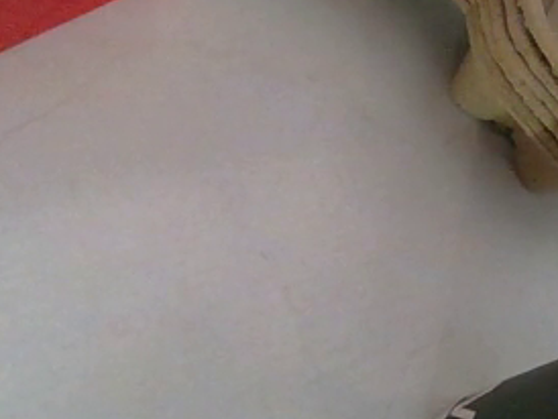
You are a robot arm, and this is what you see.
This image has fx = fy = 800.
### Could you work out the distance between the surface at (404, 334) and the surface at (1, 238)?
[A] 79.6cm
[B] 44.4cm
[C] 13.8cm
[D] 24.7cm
[C] 13.8cm

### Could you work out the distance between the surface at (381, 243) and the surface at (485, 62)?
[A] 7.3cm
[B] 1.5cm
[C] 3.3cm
[A] 7.3cm

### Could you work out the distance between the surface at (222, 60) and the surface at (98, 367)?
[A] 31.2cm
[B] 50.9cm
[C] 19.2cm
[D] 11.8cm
[D] 11.8cm

